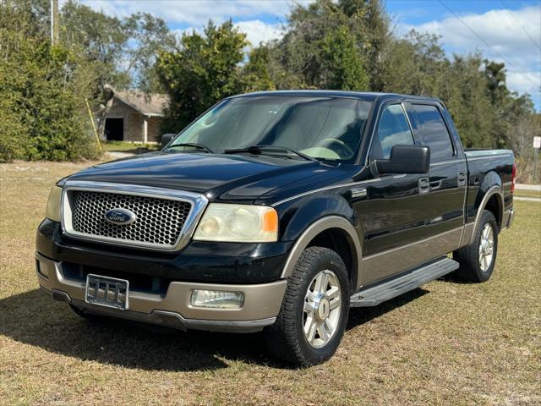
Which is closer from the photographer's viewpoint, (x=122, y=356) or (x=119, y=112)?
(x=122, y=356)

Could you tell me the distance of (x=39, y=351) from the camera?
4.48 meters

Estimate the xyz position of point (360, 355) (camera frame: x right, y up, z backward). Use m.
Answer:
(0.65, -1.10, -4.72)

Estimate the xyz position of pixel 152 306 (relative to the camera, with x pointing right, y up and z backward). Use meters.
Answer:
(-0.70, -0.61, -3.89)

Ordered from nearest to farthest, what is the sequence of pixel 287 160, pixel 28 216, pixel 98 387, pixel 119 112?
pixel 98 387, pixel 287 160, pixel 28 216, pixel 119 112

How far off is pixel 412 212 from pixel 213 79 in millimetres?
25482

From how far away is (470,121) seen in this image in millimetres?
53969

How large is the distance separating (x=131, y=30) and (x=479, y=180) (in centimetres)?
5314

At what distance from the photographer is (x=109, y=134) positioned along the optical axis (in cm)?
5334

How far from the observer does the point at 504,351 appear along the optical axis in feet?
16.3

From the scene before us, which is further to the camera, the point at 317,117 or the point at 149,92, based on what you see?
the point at 149,92

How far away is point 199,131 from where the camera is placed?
5.62 m

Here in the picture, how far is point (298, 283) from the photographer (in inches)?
160

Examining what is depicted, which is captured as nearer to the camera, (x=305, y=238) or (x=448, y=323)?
(x=305, y=238)

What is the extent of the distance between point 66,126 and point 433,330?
17600mm

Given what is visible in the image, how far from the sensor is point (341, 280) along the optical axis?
4.51 m

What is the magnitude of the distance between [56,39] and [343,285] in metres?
21.6

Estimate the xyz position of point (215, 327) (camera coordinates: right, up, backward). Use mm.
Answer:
(-325, -743, -3902)

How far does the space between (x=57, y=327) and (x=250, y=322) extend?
6.26ft

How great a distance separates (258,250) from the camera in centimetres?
384

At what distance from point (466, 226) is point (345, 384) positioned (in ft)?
10.2

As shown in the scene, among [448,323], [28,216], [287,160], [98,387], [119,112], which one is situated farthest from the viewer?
[119,112]

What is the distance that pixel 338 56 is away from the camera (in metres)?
36.1
